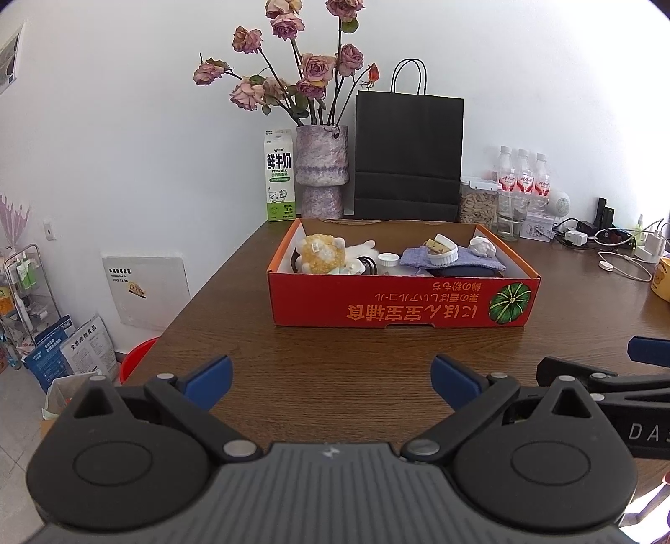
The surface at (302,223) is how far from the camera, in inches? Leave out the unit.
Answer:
21.5
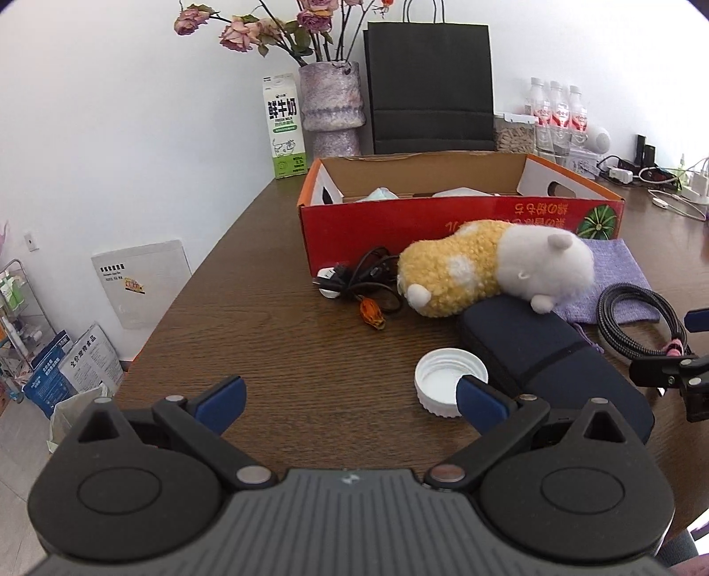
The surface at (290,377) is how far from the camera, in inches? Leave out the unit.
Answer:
8.1
